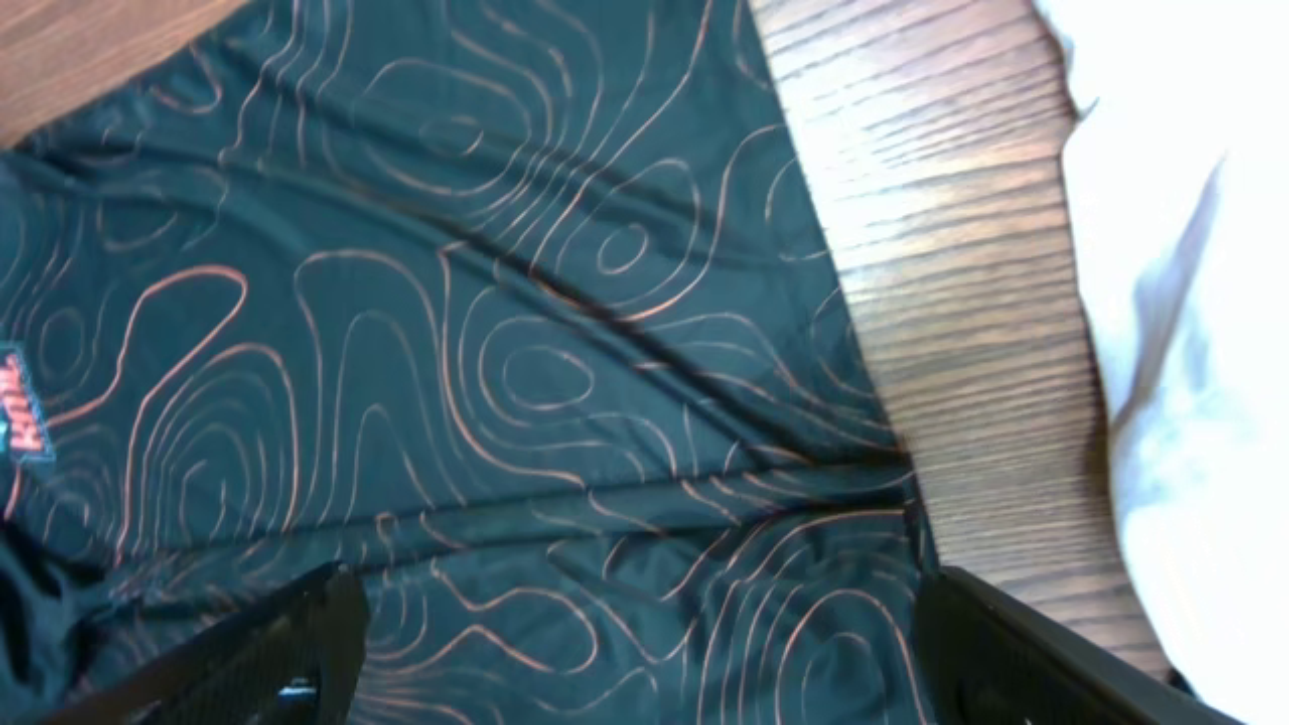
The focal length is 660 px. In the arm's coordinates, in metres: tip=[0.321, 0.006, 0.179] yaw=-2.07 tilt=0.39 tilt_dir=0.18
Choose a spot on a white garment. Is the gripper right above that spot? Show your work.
White garment: pixel (1179, 63)
Spot straight below the gripper: (753, 387)
Offset right in the picture ≈ 0.138 m
Offset up in the picture ≈ 0.117 m
Picture right, in the arm's axes = (cos(yaw), sin(yaw)) = (cos(-2.07), sin(-2.07)) = (-0.479, -0.878)
Picture up, in the arm's axes = (-sin(yaw), cos(yaw)) = (0.878, -0.479)
Move = offset right × picture right + offset up × picture up = 0.138 × (-0.479, -0.878) + 0.117 × (0.878, -0.479) = (0.037, -0.177) m
Goal = tip + move = (0.321, 0.006) + (0.037, -0.177) = (0.358, -0.171) m
Distance to move = √(0.037² + (-0.177)²) = 0.181 m
Lined up (within 0.02 m)? 0.181 ≥ 0.02, so no
